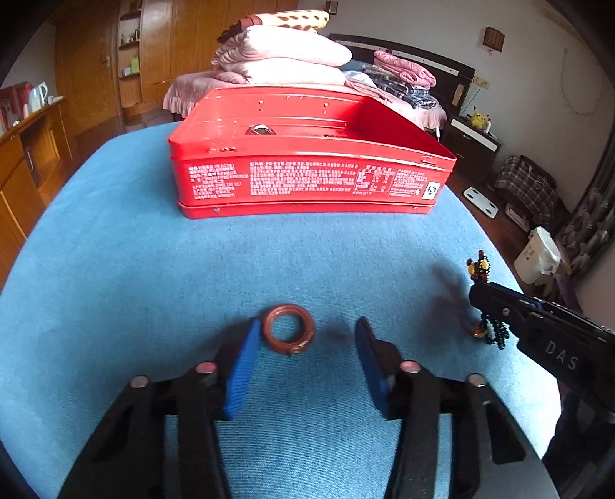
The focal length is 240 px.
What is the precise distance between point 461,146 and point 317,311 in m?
2.14

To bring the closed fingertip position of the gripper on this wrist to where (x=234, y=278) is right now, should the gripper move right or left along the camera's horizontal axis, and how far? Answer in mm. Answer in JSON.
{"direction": "left", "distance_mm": 46}

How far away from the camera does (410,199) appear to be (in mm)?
201

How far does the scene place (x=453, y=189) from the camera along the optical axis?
141.2cm

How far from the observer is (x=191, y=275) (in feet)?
0.47

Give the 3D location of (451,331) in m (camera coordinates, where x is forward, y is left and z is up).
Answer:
(0.137, -0.100, -0.049)

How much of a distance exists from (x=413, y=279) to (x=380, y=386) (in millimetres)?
112

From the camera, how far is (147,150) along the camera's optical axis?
25.3 cm

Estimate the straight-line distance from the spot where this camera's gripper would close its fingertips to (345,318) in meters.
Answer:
0.02

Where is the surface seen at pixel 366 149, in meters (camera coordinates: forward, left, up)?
(0.155, -0.043, 0.082)

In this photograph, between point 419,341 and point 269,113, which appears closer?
point 419,341

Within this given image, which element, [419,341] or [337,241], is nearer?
[419,341]

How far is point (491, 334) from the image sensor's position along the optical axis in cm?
12.8

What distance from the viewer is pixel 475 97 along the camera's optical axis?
1.37 meters

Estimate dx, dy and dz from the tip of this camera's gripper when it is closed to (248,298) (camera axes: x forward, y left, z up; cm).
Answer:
(0.6, 3.5, 1.2)

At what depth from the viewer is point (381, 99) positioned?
3.545 ft

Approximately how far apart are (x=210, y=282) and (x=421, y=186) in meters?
0.19

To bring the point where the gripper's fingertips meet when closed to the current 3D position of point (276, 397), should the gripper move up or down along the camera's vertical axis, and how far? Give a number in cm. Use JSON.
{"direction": "down", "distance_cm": 3.3}

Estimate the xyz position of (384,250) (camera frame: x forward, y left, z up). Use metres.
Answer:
(0.177, -0.060, 0.008)

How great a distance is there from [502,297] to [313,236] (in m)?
0.14

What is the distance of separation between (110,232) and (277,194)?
155 millimetres

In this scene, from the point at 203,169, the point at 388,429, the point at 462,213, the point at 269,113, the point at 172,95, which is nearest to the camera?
the point at 388,429

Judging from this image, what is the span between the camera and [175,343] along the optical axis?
112 millimetres

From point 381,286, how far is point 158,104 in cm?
346.3

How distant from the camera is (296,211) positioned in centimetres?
19.1

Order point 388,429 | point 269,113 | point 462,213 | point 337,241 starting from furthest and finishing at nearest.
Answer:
1. point 269,113
2. point 462,213
3. point 337,241
4. point 388,429

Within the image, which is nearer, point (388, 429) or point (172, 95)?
point (388, 429)
